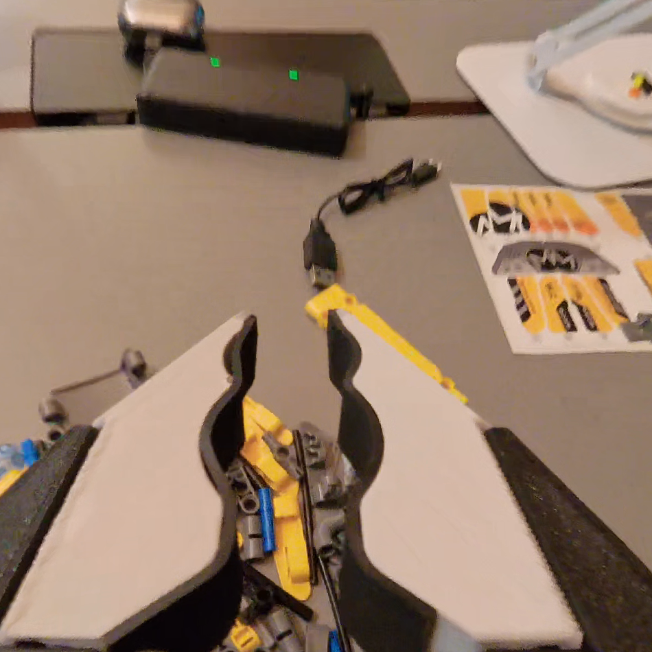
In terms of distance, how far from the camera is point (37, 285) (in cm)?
26.7

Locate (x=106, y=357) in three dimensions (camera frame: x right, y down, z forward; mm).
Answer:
(-102, 16, 249)

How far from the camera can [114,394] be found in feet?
0.77

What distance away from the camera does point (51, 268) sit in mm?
274

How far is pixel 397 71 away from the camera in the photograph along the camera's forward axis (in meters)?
0.44

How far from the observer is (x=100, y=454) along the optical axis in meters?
0.09

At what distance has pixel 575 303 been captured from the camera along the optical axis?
0.32 m

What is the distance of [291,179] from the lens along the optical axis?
343 mm

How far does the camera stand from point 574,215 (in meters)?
0.36

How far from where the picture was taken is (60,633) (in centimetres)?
5.9
